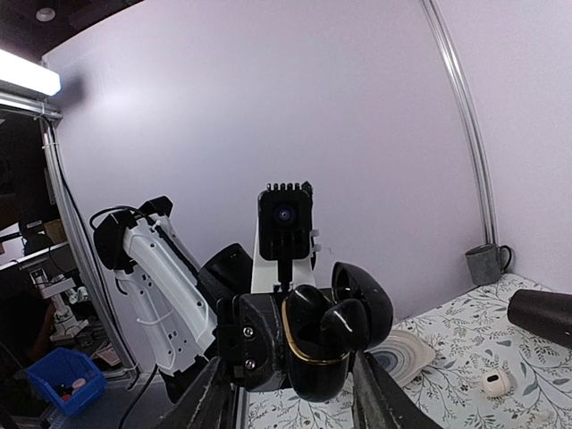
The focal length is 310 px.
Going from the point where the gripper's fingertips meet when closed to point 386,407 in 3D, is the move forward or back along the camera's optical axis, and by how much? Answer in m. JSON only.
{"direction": "back", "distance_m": 0.033}

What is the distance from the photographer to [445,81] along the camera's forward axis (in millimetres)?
656

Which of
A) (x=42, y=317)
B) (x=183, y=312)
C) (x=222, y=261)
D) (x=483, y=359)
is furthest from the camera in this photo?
(x=42, y=317)

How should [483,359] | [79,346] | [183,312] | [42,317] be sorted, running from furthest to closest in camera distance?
1. [42,317]
2. [79,346]
3. [483,359]
4. [183,312]

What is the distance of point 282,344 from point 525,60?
66.2cm

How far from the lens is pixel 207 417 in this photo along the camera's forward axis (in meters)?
0.064

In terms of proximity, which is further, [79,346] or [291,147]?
[79,346]

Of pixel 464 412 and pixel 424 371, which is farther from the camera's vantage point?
pixel 424 371

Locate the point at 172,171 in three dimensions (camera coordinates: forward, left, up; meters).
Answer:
(0.641, 0.255, 0.092)

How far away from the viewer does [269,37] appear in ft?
2.023

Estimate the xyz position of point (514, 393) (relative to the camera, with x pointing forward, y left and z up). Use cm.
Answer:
(31.9, -34.9, -27.8)

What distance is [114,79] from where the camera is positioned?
1.974 feet

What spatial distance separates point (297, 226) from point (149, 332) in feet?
1.162

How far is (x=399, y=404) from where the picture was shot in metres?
0.061

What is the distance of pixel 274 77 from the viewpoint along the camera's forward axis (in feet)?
2.069

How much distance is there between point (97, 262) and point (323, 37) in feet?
2.515

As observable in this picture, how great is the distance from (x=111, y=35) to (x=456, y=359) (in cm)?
104.0

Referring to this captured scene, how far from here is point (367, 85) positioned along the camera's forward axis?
646 mm

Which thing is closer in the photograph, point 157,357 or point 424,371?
point 157,357

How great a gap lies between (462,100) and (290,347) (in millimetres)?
778

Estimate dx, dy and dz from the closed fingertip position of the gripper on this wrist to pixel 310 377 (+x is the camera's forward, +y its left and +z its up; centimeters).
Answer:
(0.4, -0.7, -0.6)

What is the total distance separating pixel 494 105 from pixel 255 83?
55.6 centimetres

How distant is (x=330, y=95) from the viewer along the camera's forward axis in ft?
2.112

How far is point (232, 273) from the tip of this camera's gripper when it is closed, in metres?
0.200

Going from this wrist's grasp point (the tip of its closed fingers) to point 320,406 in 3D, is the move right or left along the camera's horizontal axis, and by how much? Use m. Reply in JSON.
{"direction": "right", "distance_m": 0.058}

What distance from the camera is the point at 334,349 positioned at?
0.096 meters

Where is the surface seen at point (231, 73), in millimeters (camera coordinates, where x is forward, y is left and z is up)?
(623, 124, 309)
